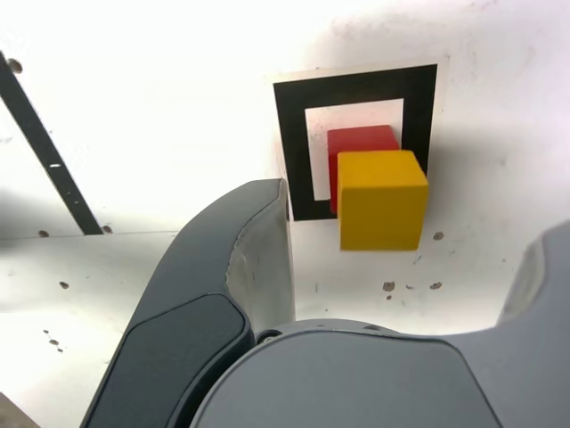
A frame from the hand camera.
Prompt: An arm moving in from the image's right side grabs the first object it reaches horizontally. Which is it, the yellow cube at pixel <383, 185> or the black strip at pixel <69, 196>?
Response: The yellow cube.

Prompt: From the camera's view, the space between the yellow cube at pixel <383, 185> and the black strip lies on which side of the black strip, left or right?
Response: Right.

